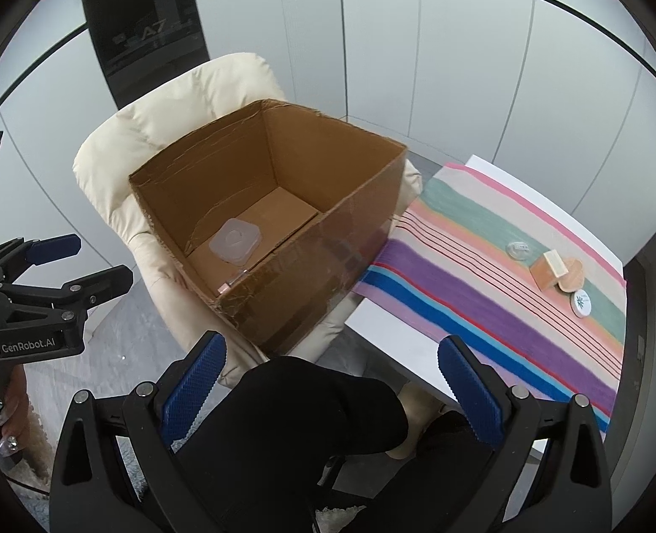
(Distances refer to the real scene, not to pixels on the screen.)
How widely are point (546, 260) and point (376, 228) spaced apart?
1.002 feet

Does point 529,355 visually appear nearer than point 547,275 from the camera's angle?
Yes

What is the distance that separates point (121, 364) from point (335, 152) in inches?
43.97

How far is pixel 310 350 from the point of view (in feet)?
1.30

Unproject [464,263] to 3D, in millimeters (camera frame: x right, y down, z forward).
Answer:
(226, -4, 388)

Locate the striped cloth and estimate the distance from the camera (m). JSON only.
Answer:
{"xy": [477, 282], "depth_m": 0.368}

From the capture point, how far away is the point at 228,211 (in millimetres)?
500

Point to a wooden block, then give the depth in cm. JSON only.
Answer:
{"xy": [549, 269], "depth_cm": 31.6}

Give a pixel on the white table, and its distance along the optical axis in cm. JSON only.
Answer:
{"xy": [388, 333], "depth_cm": 34.1}

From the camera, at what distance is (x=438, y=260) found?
39.4cm

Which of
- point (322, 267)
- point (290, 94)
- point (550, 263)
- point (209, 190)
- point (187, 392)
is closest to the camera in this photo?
point (187, 392)

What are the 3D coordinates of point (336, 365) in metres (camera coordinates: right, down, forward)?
(0.026, 0.299, 0.748)

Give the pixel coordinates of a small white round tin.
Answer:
(582, 304)

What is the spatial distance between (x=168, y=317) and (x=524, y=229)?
2.085ft

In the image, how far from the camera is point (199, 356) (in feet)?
0.28

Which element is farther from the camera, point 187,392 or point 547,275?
point 547,275

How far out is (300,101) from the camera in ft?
3.59

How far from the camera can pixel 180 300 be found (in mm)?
304

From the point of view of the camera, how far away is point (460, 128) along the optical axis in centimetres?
97.8

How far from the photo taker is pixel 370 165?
0.34 meters

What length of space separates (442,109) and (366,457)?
1.41m
